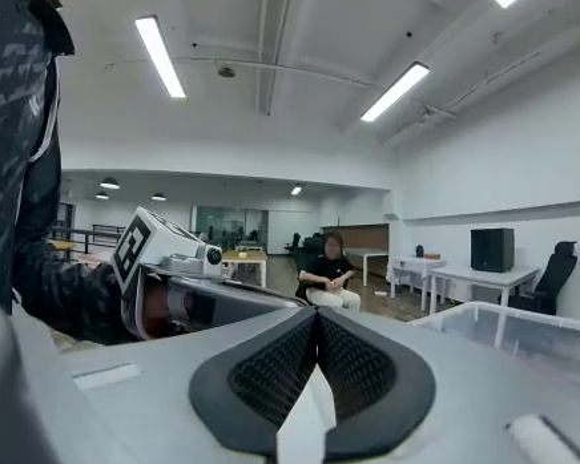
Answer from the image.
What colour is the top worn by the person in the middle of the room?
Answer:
The person's top is black.
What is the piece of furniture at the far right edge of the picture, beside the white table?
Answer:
A black office chair
depth check: the seated person at pixel x=329, y=274 vs pixel x=180, y=109, which is farther
Answer:
Pixel x=180, y=109 is further.
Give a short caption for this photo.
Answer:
Gripper's view of a bright office workspace
